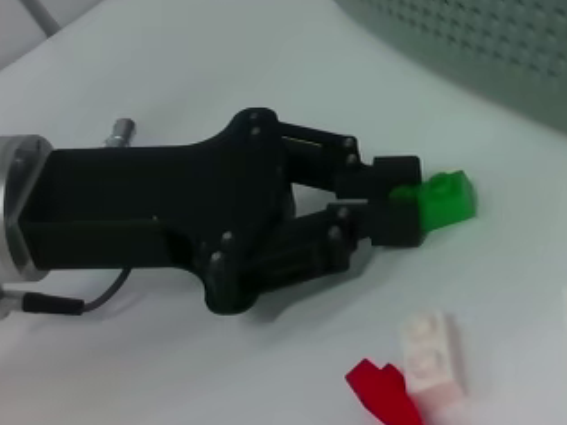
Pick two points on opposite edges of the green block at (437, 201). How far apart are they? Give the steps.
Real span: about 1.9 cm
Edges: (428, 179), (448, 227)
Apparent span = sqrt((448 - 428)^2 + (227 - 179)^2) = 52 px
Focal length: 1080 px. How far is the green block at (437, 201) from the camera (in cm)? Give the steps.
Depth = focal length * real span / apparent span = 1080 * 1.9 / 52 = 39.5 cm
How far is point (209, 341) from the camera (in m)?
0.414
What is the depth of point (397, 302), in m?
0.379
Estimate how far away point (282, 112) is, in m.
0.531
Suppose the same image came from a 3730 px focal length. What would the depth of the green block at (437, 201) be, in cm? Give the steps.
Depth = focal length * real span / apparent span = 3730 * 1.9 / 52 = 136.3 cm
